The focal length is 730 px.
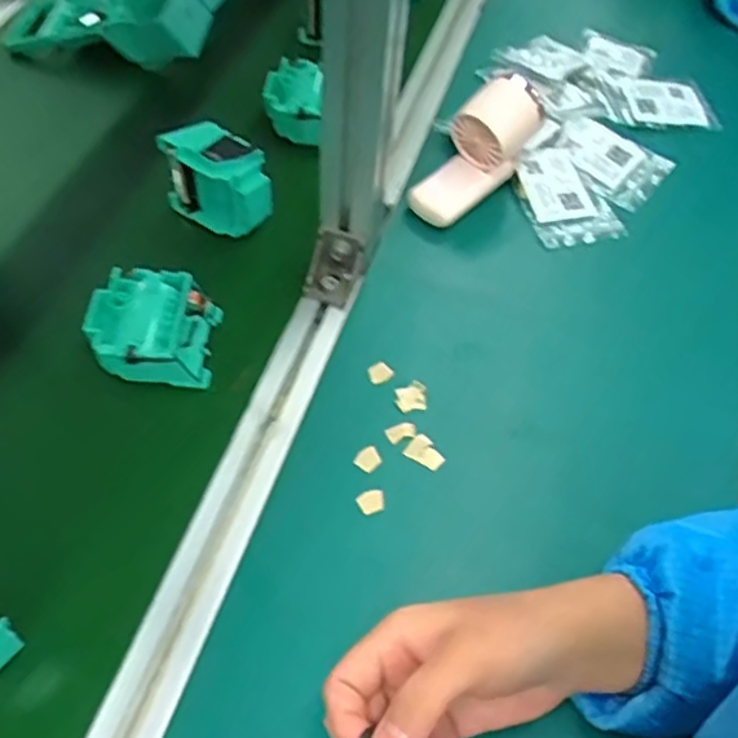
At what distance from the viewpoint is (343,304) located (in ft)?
1.796

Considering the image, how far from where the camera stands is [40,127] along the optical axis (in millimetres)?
690

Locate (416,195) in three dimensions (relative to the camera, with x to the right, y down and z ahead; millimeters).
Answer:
(39, -140, 589)

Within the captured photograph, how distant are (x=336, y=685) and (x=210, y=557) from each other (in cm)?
13.0

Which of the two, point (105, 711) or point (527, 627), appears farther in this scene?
point (105, 711)

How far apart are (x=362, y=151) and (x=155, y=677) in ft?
1.118

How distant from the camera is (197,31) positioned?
670mm

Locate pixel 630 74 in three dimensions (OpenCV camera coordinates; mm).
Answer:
(241, -272, 674)

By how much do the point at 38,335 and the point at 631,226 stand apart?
1.528ft

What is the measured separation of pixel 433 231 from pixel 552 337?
14.1cm

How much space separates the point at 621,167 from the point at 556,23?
322 millimetres

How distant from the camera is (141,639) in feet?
1.345

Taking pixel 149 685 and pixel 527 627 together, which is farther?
pixel 149 685

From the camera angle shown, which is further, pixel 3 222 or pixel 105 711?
pixel 3 222

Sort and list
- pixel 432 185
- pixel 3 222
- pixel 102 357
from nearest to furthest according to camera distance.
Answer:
pixel 102 357 < pixel 432 185 < pixel 3 222

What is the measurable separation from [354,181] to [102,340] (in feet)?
0.655

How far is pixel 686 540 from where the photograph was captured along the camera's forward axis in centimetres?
39.1

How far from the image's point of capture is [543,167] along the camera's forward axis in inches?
24.35

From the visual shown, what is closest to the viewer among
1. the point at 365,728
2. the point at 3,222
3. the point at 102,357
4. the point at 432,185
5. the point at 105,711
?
the point at 365,728

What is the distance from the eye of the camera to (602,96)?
66.6cm

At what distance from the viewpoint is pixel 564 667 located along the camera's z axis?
0.351m

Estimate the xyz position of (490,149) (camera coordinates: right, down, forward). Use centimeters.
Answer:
(9.5, -17.1, 56.8)

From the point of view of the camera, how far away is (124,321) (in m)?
0.495
